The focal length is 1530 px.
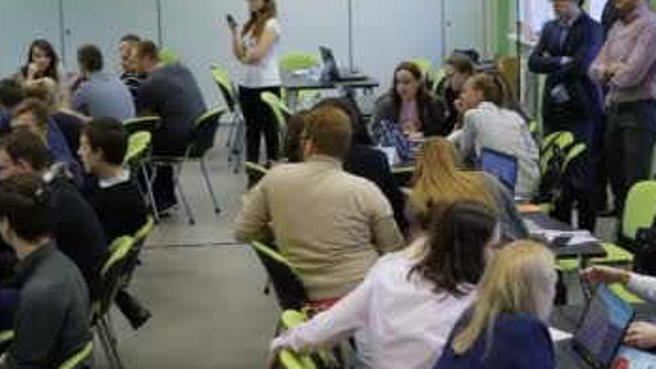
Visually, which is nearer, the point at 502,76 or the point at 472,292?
the point at 472,292

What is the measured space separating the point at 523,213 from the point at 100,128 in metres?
1.90

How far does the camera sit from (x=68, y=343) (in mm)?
4786

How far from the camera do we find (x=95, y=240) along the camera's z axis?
6.05m

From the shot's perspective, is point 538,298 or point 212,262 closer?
point 538,298

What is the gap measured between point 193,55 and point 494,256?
1256 centimetres

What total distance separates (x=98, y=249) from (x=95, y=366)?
1.14m

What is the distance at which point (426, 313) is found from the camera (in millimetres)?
3943

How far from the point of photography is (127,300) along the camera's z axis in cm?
683

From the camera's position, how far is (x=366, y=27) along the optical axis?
1620 cm

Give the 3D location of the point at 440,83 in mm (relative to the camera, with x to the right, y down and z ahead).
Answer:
(929, -836, 12633)

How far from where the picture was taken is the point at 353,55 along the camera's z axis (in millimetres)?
16231

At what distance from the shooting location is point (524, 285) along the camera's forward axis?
360 centimetres

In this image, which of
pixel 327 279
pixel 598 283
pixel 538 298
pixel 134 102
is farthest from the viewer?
pixel 134 102

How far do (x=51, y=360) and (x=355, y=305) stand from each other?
3.65ft

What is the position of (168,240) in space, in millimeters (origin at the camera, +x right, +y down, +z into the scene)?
(-1045, 366, 10112)

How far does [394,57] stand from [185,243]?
6.73 metres

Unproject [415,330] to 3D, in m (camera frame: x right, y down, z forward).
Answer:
(0.23, 0.38, 3.93)

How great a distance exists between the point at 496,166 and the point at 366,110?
4372 mm

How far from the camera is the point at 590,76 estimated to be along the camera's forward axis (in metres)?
9.03

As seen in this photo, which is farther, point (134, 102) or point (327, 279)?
point (134, 102)

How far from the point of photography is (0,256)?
6.17 m

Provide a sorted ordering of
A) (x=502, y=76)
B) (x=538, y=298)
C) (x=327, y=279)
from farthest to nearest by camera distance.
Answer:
(x=502, y=76) → (x=327, y=279) → (x=538, y=298)
